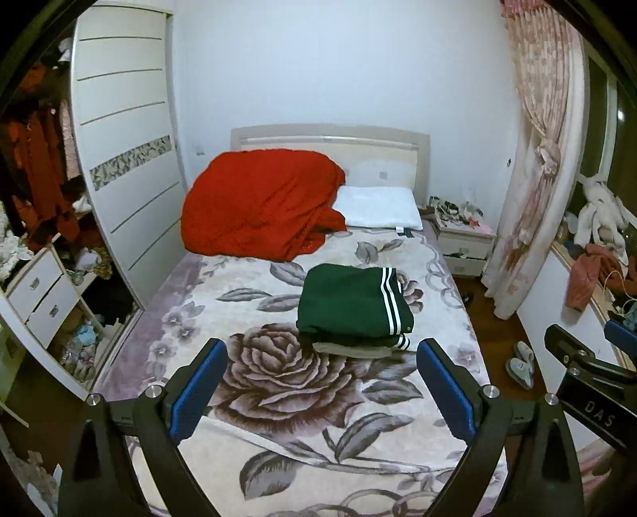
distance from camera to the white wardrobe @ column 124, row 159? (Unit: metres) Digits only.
1.006
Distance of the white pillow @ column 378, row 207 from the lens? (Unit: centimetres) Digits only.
135.7
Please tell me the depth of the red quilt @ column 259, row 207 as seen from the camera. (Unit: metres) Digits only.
1.134
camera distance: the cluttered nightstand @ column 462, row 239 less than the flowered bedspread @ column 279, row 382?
no
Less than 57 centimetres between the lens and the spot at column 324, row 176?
no
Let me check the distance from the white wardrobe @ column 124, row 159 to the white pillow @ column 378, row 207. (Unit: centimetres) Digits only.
160.6
